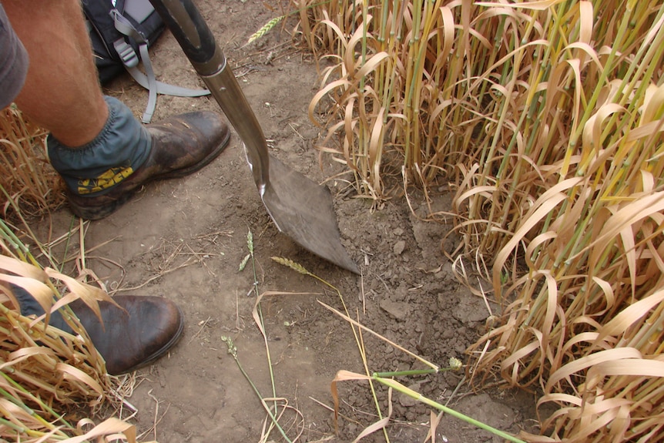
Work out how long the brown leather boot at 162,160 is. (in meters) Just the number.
0.30

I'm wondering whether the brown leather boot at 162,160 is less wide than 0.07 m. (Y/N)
N

